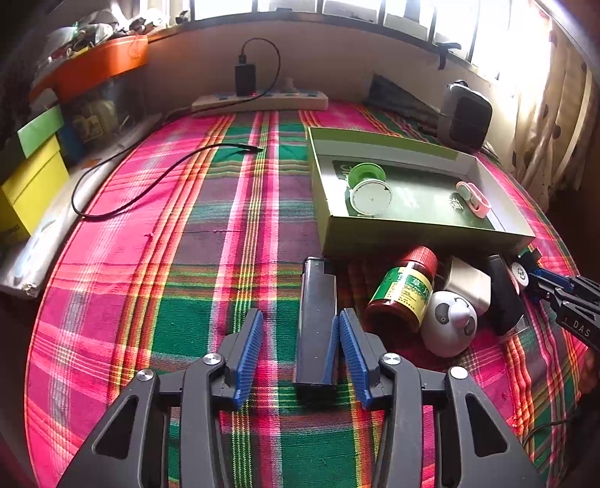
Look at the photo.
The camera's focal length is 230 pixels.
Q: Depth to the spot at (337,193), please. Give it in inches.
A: About 7.8 in.
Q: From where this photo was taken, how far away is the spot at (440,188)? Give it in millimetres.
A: About 227 mm.
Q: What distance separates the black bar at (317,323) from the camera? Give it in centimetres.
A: About 11.6 cm.
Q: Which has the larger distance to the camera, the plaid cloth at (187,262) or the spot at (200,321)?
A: The plaid cloth at (187,262).
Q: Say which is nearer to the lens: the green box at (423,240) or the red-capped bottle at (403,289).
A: The red-capped bottle.
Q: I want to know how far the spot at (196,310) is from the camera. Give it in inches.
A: About 5.0 in.
